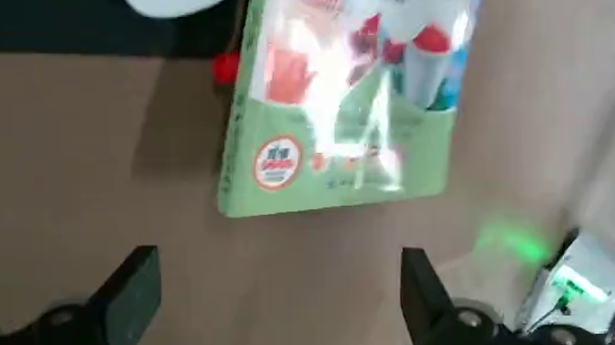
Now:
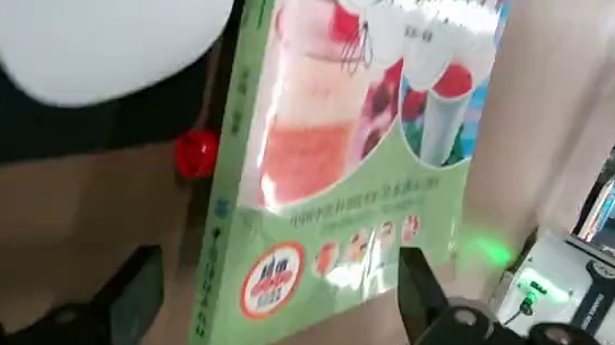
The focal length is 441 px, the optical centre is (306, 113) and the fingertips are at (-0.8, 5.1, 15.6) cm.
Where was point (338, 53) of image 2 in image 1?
[322, 2]
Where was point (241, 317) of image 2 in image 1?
[253, 183]
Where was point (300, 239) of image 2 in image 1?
[299, 137]
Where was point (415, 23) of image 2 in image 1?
out of view
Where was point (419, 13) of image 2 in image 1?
out of view
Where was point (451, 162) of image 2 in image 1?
[435, 108]
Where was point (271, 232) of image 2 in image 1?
[275, 124]
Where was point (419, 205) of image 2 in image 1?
[405, 138]
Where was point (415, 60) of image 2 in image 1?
[391, 16]
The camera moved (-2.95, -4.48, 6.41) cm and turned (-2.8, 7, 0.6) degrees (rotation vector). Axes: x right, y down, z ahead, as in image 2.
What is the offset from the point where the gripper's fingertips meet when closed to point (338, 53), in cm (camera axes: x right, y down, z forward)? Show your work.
In image 1: (322, 2)
Lens distortion: small
With the camera's turn undone = (322, 2) rotated by (2.8, -7, -0.6) degrees = (267, -22)
Disparity in y = -22 - 53 = -75 px
Pixels from centre = -22 - 113 = -135 px
Depth = (focal length * move down - pixels from centre * move ahead) / disparity = (441 * (-4.48) - (-135) * 6.41) / (-75) = (-1975.68 - (-865.35)) / (-75) = -1110.33 / (-75) = 14.8 cm
Right of the camera = (x - centre x) * depth / focal length = (338 - 306) * 14.8 / 441 = 1.1 cm
Down from the camera = (y - centre y) * depth / focal length = (53 - 113) * 14.8 / 441 = -2.0 cm
From the fingertips = (right, down, depth) - fingertips = (1.1, -2.0, 14.8) - (-0.8, 5.1, 15.6) = (1.9, -7.1, -0.8) cm
Between the fingers? no
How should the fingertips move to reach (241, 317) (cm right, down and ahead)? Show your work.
In image 1: (253, 183)
Lens distortion: small
With the camera's turn undone = (253, 183) rotated by (2.8, -7, -0.6) degrees = (198, 163)
Disparity in y = 163 - 317 = -154 px
Pixels from centre = 163 - 113 = 50 px
Depth = (focal length * move down - pixels from centre * move ahead) / disparity = (441 * (-4.48) - 50 * 6.41) / (-154) = (-1975.68 - 320.5) / (-154) = -2296.18 / (-154) = 14.9 cm
Right of the camera = (x - centre x) * depth / focal length = (241 - 306) * 14.9 / 441 = -2.2 cm
Down from the camera = (y - centre y) * depth / focal length = (317 - 113) * 14.9 / 441 = 6.9 cm
From the fingertips = (right, down, depth) - fingertips = (-2.2, 6.9, 14.9) - (-0.8, 5.1, 15.6) = (-1.4, 1.8, -0.7) cm
Between the fingers? maybe
